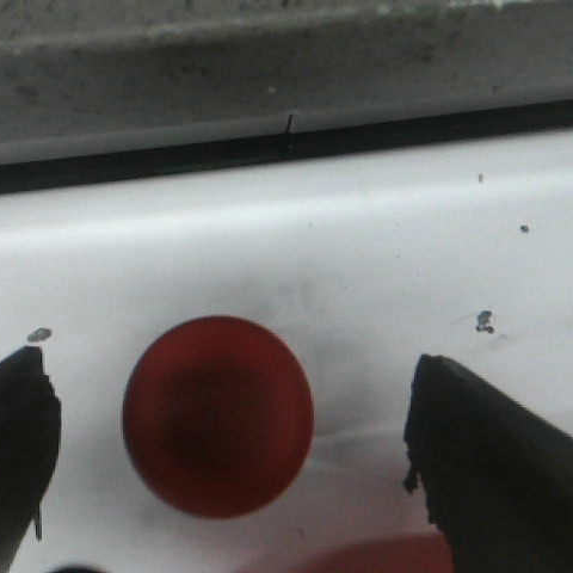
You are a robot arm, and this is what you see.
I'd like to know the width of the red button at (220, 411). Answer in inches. Best guess: 1.5 inches.
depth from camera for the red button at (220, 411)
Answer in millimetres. About 116 millimetres from the camera.
